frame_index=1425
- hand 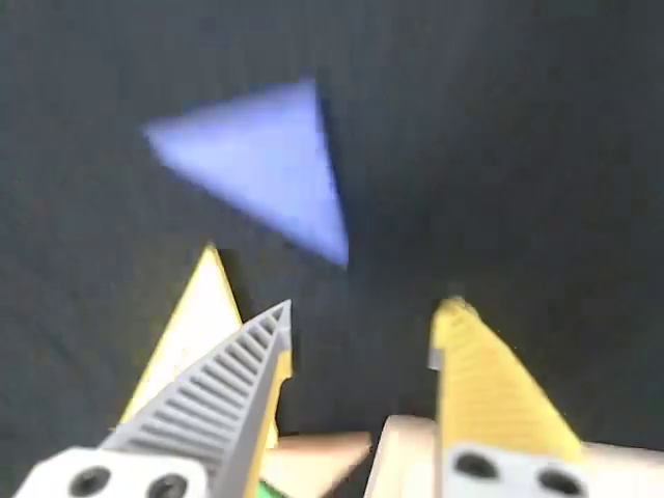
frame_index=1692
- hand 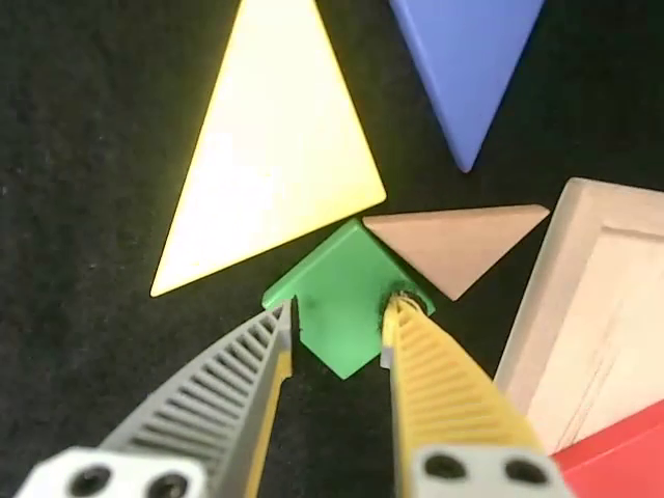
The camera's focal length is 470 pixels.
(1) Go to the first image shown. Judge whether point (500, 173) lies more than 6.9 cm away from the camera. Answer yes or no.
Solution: yes
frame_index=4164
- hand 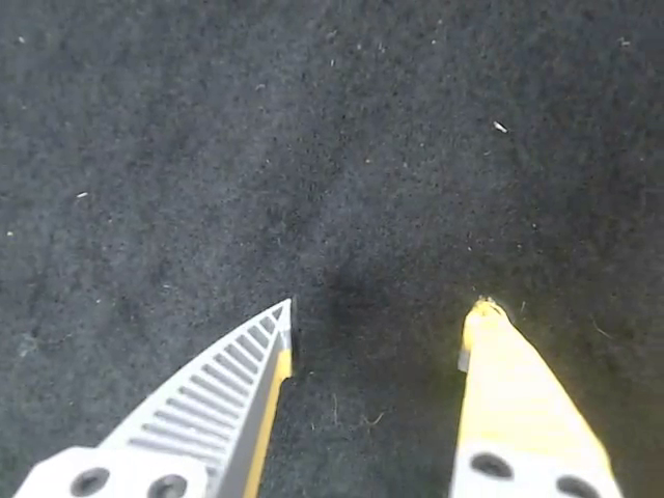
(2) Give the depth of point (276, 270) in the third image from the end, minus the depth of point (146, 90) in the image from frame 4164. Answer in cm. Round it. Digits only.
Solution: 2
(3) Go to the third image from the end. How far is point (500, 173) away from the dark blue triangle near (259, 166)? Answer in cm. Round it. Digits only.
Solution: 8
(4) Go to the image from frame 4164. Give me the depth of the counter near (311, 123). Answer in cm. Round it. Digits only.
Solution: 13
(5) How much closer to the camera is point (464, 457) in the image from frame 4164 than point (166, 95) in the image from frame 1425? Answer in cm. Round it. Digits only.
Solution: 6
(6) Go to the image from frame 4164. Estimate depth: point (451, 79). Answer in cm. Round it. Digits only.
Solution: 13
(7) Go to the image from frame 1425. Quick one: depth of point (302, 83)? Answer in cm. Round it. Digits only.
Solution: 14
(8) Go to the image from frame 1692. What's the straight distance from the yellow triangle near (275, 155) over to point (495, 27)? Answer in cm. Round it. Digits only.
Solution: 6
